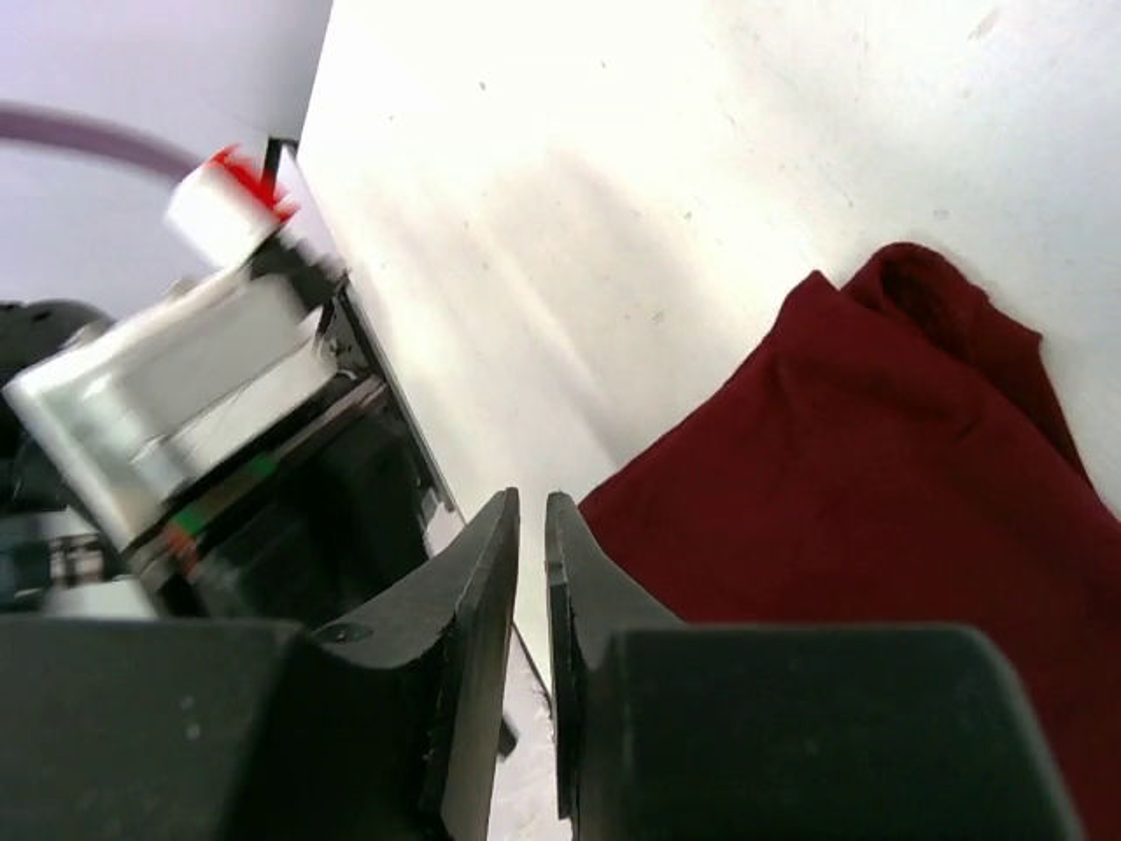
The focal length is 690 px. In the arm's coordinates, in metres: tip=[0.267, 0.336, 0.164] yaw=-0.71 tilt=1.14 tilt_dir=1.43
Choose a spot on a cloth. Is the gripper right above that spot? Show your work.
Cloth: pixel (876, 473)
Spot straight below the gripper: (824, 478)
Gap right in the picture ≈ 0.019 m
Gap up in the picture ≈ 0.003 m
Picture right, in the arm's axes = (cos(yaw), sin(yaw)) = (cos(-0.71), sin(-0.71)) = (0.758, -0.652)
Picture up, in the arm's axes = (-sin(yaw), cos(yaw)) = (0.652, 0.758)
Move = gap right * picture right + gap up * picture up = 0.019 * (0.758, -0.652) + 0.003 * (0.652, 0.758) = (0.016, -0.010) m
Target = tip + move = (0.267, 0.336) + (0.016, -0.010) = (0.283, 0.326) m
Distance to move = sqrt(0.016^2 + (-0.010)^2) = 0.019 m
Lined up (within 0.02 m)? 0.019 < 0.02, so yes
